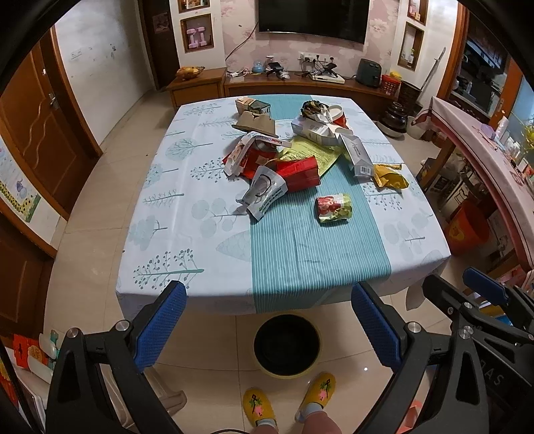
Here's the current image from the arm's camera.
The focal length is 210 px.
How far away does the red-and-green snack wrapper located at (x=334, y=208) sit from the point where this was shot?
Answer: I'd say 32.8 cm.
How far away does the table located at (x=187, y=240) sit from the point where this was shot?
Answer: I'd say 32.3 cm.
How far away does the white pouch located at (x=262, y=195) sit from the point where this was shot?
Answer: I'd say 33.6 cm.
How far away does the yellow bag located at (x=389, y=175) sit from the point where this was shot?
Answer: I'd say 37.0 cm.
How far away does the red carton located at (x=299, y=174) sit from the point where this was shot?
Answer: I'd say 33.4 cm.
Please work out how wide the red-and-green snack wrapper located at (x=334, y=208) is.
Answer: Around 4.5 cm, I'd say.
